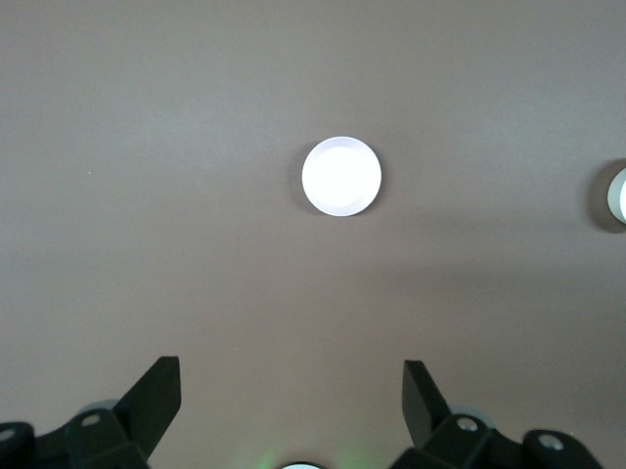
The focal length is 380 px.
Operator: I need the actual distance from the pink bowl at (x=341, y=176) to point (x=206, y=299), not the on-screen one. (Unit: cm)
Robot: 31.6 cm
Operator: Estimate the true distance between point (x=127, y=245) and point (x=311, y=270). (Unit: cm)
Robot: 32.2 cm
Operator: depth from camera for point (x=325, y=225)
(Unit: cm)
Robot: 63.3 cm
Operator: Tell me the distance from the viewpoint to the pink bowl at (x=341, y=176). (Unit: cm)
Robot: 61.1 cm
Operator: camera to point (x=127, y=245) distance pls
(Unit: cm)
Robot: 65.5 cm
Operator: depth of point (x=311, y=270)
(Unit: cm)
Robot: 64.6 cm
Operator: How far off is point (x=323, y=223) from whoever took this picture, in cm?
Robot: 63.2 cm
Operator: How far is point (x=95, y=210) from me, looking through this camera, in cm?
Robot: 64.7 cm
